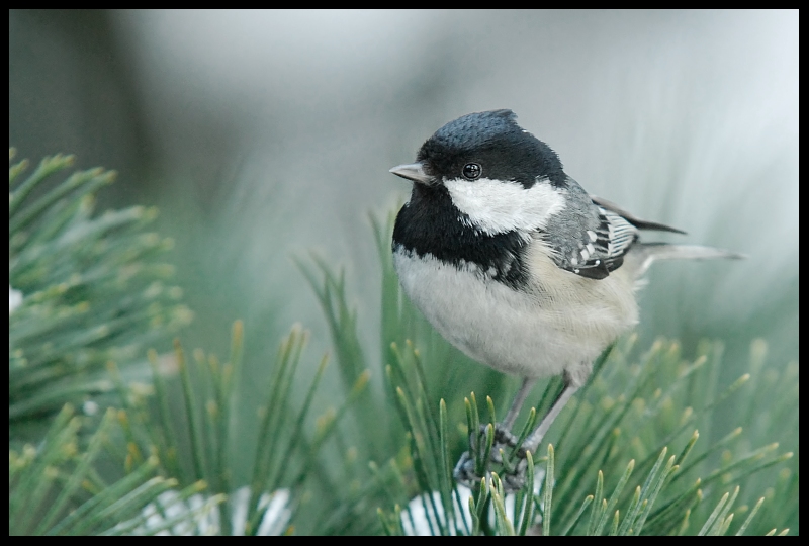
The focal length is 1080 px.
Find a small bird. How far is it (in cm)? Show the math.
Location: (518, 259)
Edges: (439, 131), (588, 374)
Span in pixels = sqrt((588 - 439)^2 + (374 - 131)^2) = 285 px
True span: about 4.9 cm
Depth = focal length * true span / span in pixels = 1080 * 4.9 / 285 = 18.6 cm
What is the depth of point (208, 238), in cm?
22.5
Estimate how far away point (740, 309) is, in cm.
21.1
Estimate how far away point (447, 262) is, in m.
0.183
